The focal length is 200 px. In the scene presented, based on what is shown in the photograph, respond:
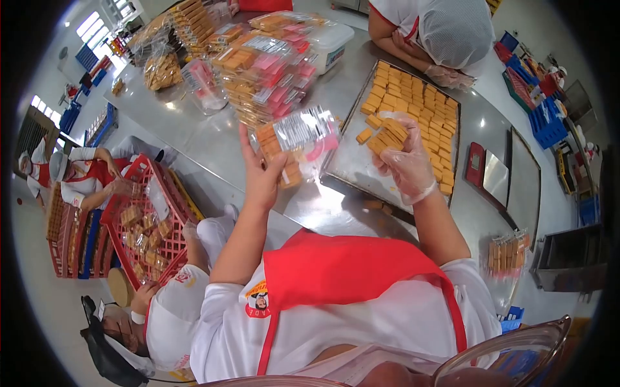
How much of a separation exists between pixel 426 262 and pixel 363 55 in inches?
25.05

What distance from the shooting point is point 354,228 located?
41.9 cm

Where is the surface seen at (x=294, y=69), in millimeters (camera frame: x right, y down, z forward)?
(-42, -277, 369)

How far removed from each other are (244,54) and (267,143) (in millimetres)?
179

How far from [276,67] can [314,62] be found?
16.3 cm

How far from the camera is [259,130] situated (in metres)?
0.291

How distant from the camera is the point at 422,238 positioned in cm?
30.1

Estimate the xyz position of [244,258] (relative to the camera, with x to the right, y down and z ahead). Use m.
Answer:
(-0.119, 0.107, 0.311)

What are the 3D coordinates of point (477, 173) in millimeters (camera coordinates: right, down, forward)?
(477, -64, 429)

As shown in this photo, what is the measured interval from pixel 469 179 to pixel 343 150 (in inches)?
15.03

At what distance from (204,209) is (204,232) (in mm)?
481

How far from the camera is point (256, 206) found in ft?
0.984

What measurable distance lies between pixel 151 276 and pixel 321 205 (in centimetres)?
109.9

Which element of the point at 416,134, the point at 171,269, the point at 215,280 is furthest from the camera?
the point at 171,269

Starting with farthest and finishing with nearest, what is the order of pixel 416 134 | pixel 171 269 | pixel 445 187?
pixel 171 269
pixel 445 187
pixel 416 134

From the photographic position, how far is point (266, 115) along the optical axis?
369 mm

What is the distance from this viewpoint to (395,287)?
20.4 centimetres

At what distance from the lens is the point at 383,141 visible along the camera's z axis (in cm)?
25.6

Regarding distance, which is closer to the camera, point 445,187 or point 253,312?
point 253,312

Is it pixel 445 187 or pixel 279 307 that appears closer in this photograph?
pixel 279 307

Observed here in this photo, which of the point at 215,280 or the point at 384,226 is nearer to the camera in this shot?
the point at 215,280

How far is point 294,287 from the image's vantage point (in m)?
0.220

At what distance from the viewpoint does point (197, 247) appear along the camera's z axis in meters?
0.689
